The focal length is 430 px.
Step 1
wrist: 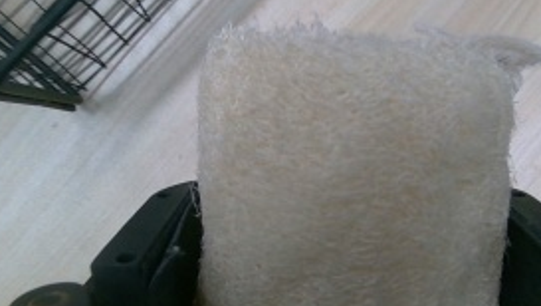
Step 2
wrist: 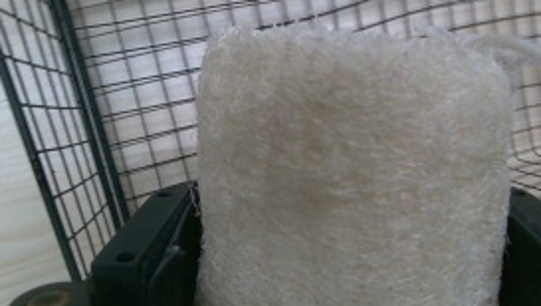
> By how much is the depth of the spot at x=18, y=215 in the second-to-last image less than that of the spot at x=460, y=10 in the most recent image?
1.5 inches
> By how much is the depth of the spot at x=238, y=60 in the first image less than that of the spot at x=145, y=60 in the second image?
5.1 inches
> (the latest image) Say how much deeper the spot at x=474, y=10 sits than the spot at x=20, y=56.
About 1.6 inches
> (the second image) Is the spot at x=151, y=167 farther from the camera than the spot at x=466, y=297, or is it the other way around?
The spot at x=151, y=167
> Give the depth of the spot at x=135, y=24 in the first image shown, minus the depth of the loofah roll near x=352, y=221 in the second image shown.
4.9 inches
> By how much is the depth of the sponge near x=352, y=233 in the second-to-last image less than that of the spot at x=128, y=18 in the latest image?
5.1 inches
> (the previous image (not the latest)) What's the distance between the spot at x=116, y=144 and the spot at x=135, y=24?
About 2.1 inches
